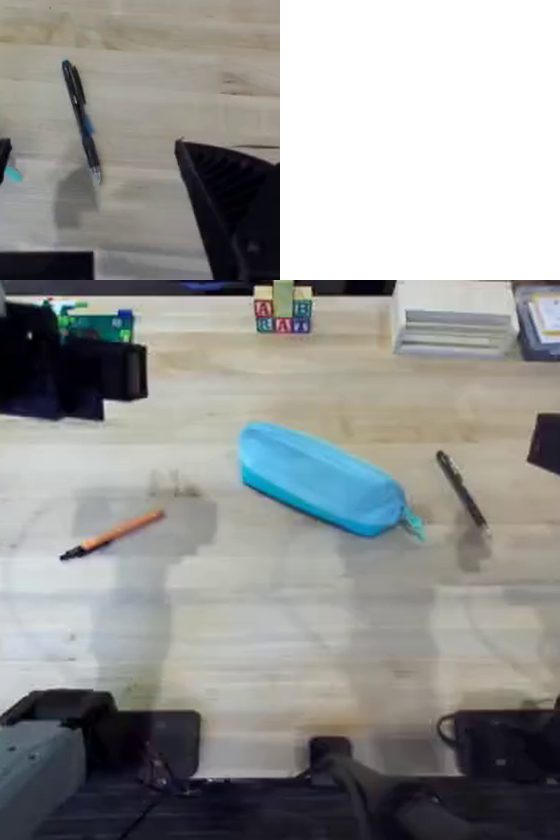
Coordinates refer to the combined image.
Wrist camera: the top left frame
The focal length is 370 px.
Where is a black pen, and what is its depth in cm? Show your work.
Position in the image: (82, 120)
Edge pixels: (67, 60), (100, 183)
Span in pixels = √((100 − 67)² + (183 − 60)²) = 127 px
Actual span ≈ 14.5 cm
Depth = focal length × actual span / span in pixels = 370 × 14.5 / 127 = 42.2 cm
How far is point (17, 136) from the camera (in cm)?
41.9
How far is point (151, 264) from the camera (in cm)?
38.5
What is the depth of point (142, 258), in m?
0.386
